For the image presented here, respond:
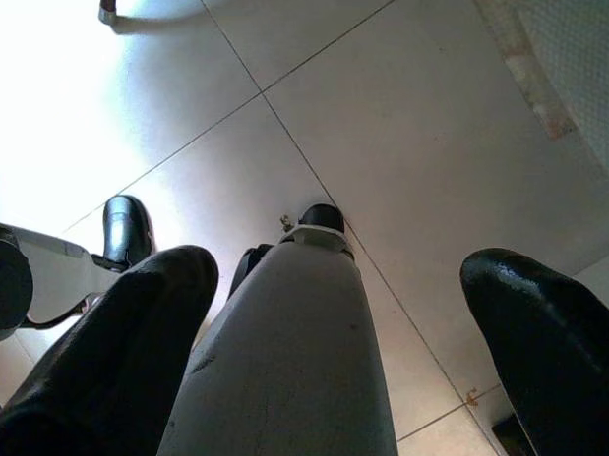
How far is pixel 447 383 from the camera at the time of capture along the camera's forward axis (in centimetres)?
61.4

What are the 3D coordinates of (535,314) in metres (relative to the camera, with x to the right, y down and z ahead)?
(0.043, 0.016, 0.073)

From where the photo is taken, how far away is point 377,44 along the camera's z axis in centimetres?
55.8

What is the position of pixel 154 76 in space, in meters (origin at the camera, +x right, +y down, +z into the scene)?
(-0.226, -0.230, 0.591)

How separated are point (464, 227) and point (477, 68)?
0.744 feet

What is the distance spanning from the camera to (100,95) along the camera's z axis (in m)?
0.602

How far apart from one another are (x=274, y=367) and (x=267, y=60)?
0.546 meters

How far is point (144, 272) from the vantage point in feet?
0.261

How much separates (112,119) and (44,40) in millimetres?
157

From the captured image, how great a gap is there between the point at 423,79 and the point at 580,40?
0.209 meters

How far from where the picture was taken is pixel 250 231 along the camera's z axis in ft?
1.992

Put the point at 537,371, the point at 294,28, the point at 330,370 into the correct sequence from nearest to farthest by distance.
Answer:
the point at 537,371, the point at 330,370, the point at 294,28

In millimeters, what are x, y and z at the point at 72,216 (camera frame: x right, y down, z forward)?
(-372, -18, 629)

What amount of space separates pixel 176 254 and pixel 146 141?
57.3 centimetres

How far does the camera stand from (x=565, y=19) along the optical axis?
52.3 cm

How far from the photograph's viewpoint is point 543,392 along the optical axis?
7.3 centimetres

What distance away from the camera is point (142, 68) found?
592 millimetres

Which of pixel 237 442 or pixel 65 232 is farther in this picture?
pixel 65 232

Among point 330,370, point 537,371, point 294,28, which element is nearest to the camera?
point 537,371

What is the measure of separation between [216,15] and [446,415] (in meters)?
0.706

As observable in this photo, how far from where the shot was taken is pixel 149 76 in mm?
592

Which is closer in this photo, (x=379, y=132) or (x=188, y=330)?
(x=188, y=330)

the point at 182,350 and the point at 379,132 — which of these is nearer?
the point at 182,350
